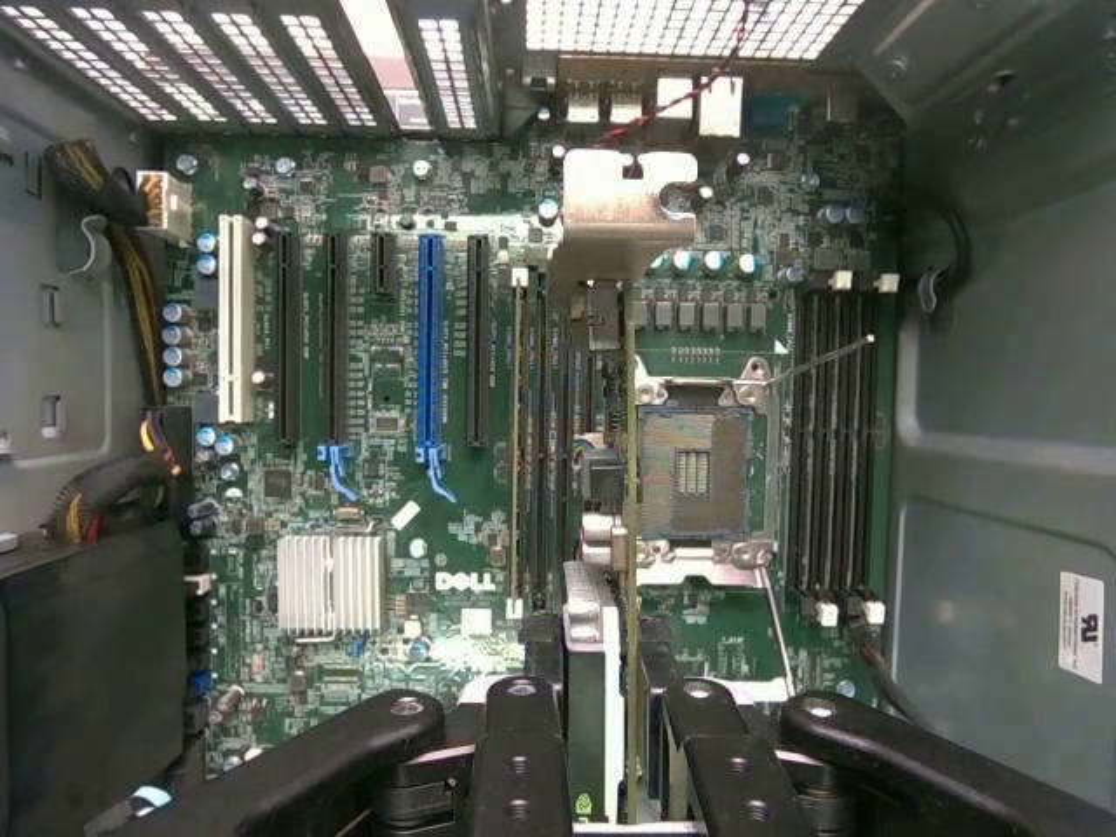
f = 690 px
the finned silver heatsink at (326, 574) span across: 0.05 m
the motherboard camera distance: 0.30 m
